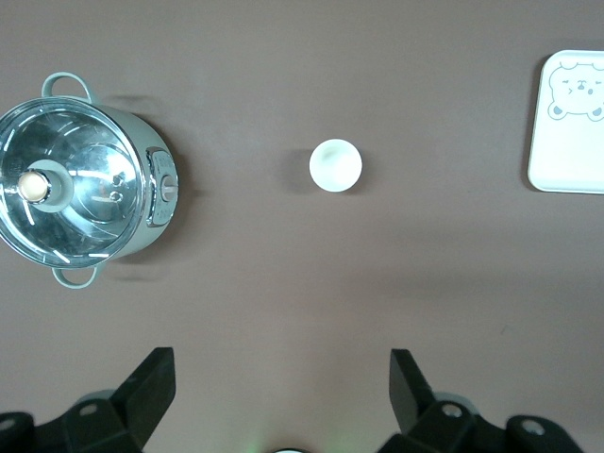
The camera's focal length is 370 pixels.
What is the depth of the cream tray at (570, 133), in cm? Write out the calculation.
Actual size ~ 22.3 cm
Edges: (565, 50), (565, 192)
Size in pixels = 192 - 50 = 142 px
Depth = focal length * actual size / size in pixels = 370 * 22.3 / 142 = 58.1 cm
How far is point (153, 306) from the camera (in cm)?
67.5
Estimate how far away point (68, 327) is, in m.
0.689
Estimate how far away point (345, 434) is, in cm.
69.2
